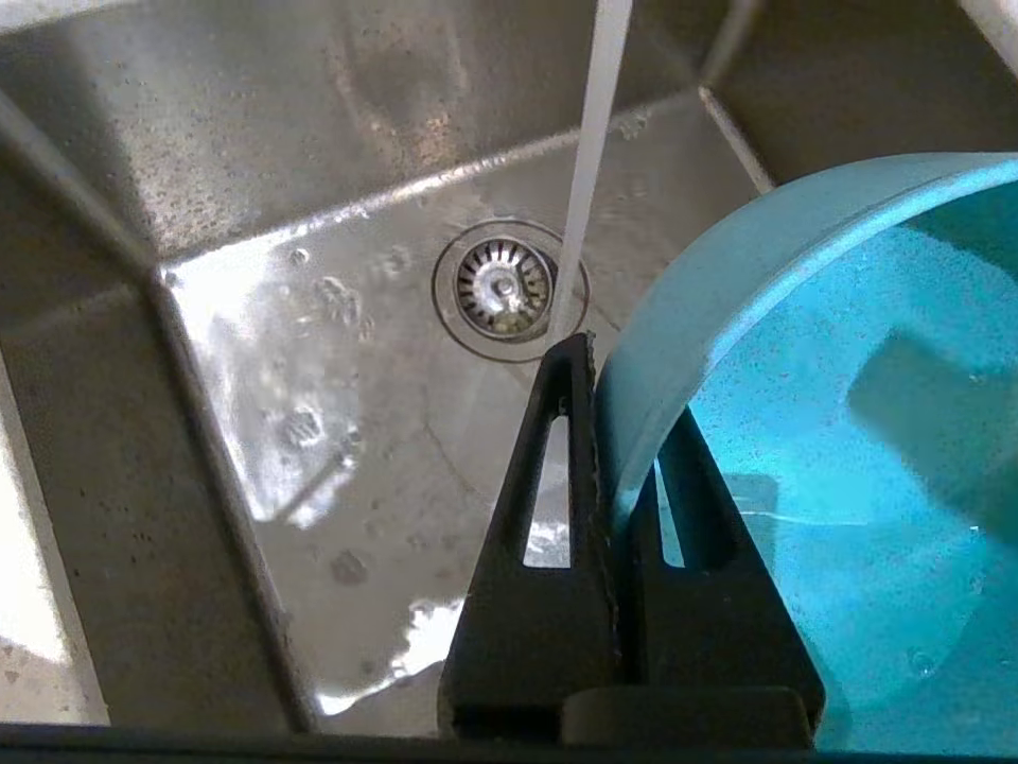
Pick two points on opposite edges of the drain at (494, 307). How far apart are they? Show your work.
Real span ≈ 10.7 cm
Edges: (492, 359), (498, 220)
Apparent span = √((498 − 492)² + (359 − 220)²) = 139 px
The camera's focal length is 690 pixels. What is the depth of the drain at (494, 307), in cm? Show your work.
Distance from the camera = focal length × real span / apparent span = 690 × 10.7 / 139 = 53.1 cm
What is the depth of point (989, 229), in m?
0.13
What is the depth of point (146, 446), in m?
0.36
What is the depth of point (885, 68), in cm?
39.9
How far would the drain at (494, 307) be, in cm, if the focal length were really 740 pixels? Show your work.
Distance from the camera = focal length × real span / apparent span = 740 × 10.7 / 139 = 57.0 cm
